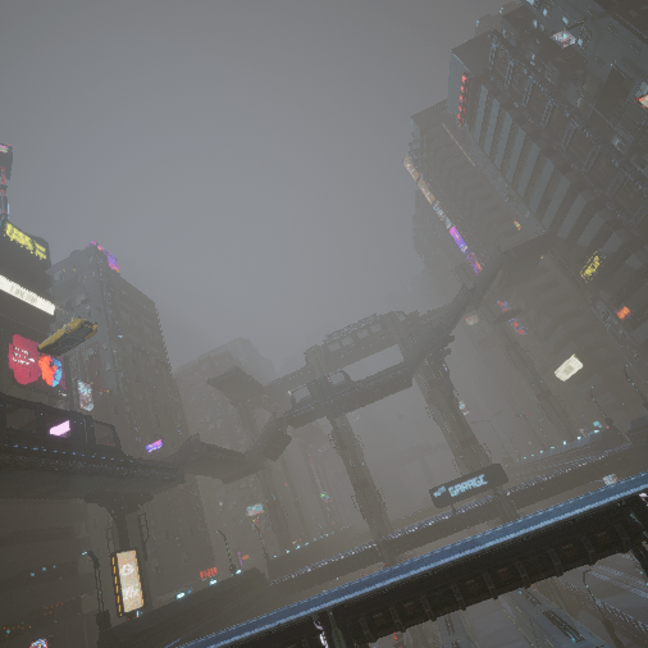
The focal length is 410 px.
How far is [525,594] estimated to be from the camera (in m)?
32.9

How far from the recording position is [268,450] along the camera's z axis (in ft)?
182

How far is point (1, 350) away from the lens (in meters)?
33.6

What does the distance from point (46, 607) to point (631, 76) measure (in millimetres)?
68231

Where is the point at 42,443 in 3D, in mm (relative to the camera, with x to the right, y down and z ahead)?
(-16651, 7125, 22789)

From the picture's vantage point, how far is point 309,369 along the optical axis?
7702 centimetres

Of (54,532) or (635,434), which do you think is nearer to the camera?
(54,532)

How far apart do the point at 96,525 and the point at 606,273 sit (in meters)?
64.5

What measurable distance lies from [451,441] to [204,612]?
46.2 meters

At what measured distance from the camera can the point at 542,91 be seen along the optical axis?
162 ft

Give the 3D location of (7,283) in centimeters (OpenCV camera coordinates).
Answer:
(-3181, -393, 3911)

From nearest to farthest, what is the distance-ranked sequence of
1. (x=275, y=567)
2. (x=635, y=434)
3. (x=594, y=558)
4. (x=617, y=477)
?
(x=594, y=558), (x=635, y=434), (x=617, y=477), (x=275, y=567)

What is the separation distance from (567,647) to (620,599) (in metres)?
21.8

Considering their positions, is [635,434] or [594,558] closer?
[594,558]

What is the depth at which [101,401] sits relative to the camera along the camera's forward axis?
159 ft

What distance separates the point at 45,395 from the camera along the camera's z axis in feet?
129

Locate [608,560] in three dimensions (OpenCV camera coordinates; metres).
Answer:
(35.71, 30.03, 52.97)

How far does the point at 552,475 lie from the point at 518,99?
45.7m

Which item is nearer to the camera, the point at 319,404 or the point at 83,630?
the point at 83,630

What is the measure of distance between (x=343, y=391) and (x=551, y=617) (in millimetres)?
32365

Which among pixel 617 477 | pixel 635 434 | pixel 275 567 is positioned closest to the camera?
pixel 635 434

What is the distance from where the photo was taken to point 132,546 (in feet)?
99.2

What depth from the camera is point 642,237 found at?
146 feet
